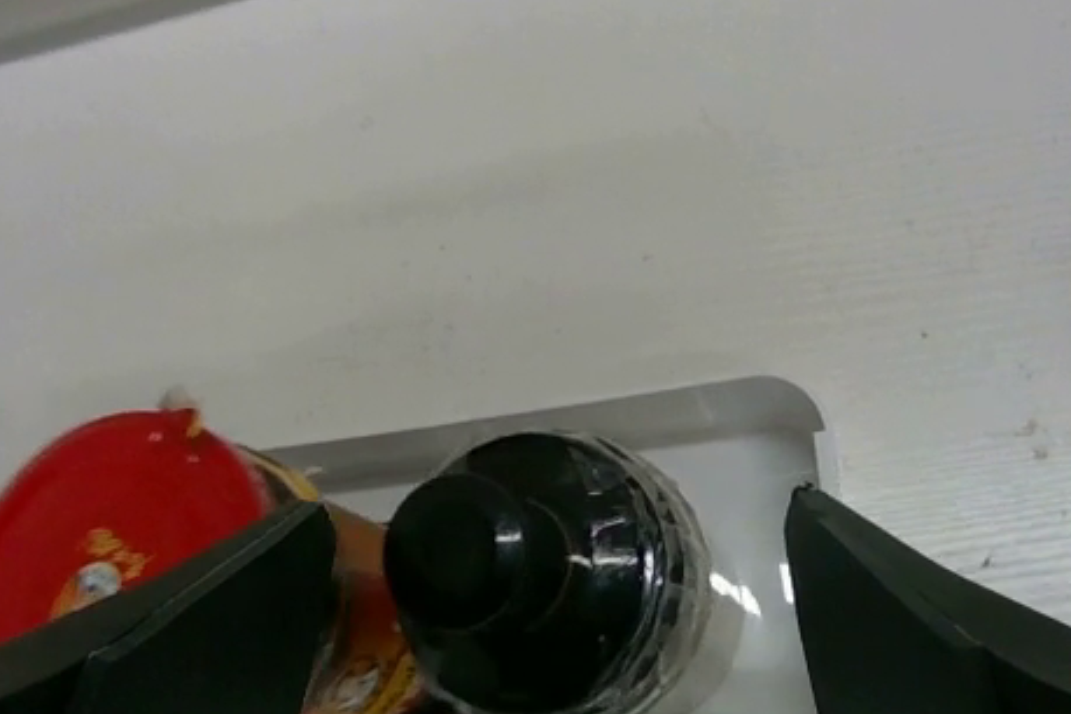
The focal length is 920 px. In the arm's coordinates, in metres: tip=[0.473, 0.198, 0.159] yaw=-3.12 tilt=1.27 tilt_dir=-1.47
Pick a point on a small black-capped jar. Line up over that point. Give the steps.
Small black-capped jar: at (549, 570)
Going straight down, the gripper lands at: (565, 523)
Error right in the image ≈ -0.004 m
Error up in the image ≈ -0.008 m
Image right, in the arm's axes = (cos(yaw), sin(yaw)) = (cos(-3.12), sin(-3.12)) = (-1.000, -0.022)
Image up, in the arm's axes = (-sin(yaw), cos(yaw)) = (0.022, -1.000)
Move = error right × image right + error up × image up = -0.004 × (-1.000, -0.022) + (-0.008) × (0.022, -1.000) = (0.004, 0.008) m
Goal = tip + move = (0.473, 0.198) + (0.004, 0.008) = (0.477, 0.206) m
Length of the move = √(0.004² + 0.008²) = 0.009 m
Lined up before moving (within 0.02 m)? 0.009 < 0.02, so yes
